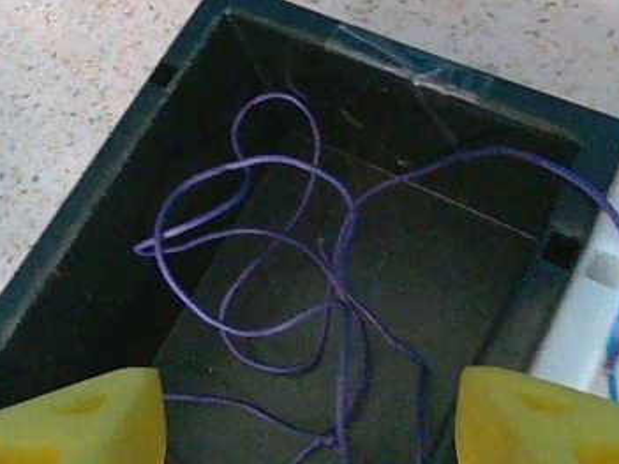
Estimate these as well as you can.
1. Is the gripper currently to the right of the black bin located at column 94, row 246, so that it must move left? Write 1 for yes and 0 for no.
1
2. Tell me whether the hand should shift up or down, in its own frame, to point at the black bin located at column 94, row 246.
down
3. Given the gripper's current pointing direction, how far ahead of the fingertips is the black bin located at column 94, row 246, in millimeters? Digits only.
89
